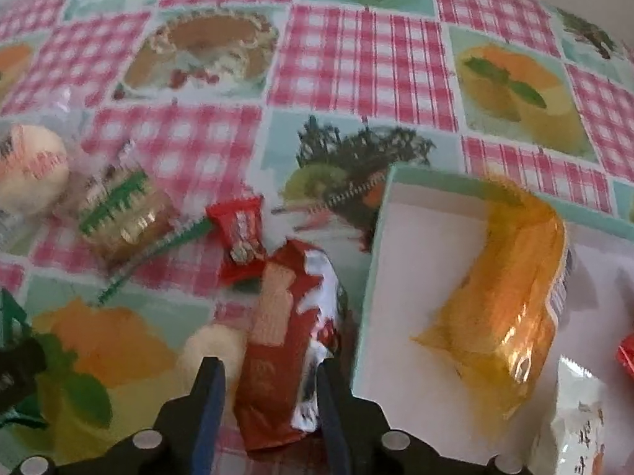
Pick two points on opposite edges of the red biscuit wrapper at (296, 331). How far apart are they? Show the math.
Physical size ≈ 7.2 cm
Opposite edges: (270, 449), (316, 247)
Apparent size = sqrt((316 - 270)^2 + (449 - 247)^2) = 207 px
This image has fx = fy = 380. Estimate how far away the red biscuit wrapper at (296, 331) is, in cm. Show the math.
Distance from the camera = focal length * physical size / apparent size = 380 * 7.2 / 207 = 13.2 cm
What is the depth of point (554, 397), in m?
0.11
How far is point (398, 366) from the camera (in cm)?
15.6
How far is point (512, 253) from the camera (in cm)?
12.9
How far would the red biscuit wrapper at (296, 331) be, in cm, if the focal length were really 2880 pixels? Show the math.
Distance from the camera = focal length * physical size / apparent size = 2880 * 7.2 / 207 = 100.2 cm
